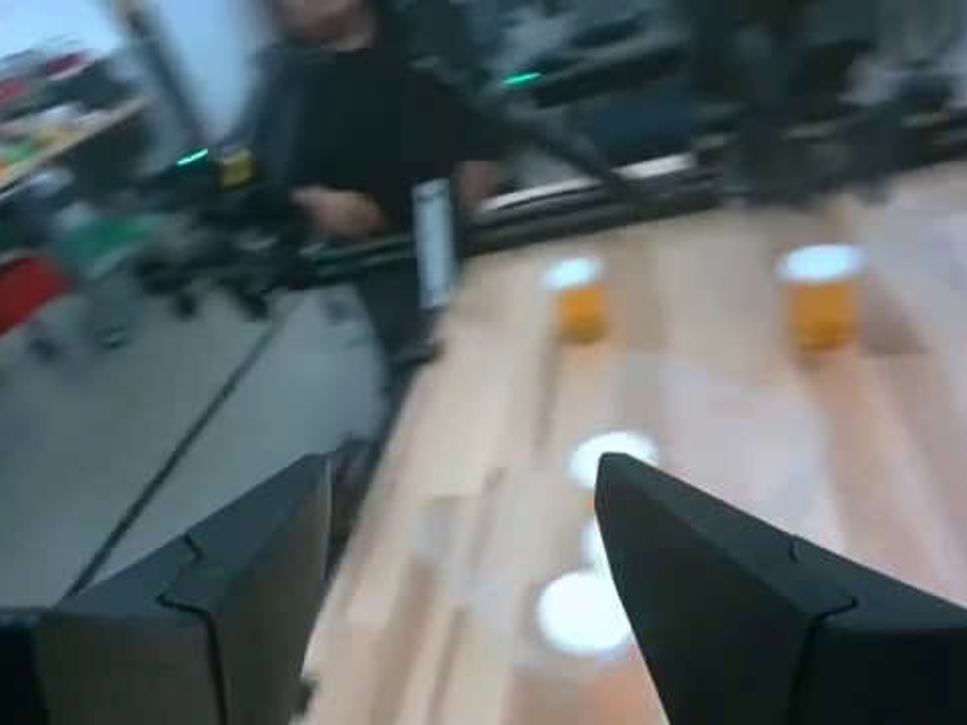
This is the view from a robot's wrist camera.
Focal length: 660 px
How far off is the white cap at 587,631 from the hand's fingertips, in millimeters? The gap is 309 millimeters.
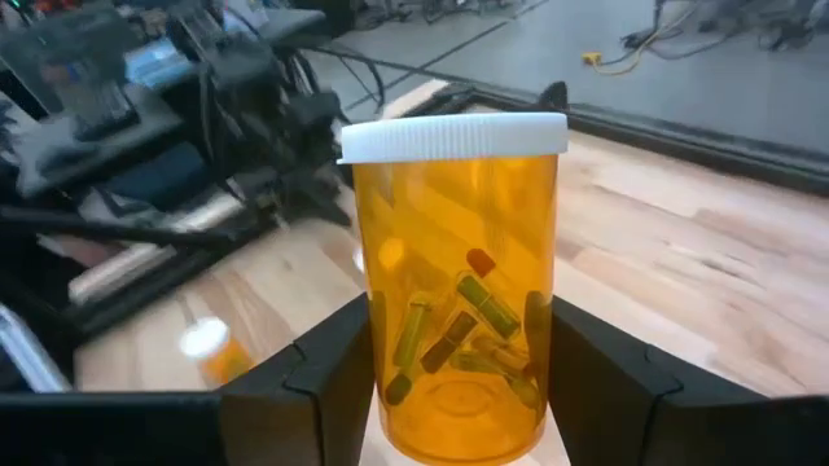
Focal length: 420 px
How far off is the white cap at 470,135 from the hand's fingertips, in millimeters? The gap is 52 millimeters.
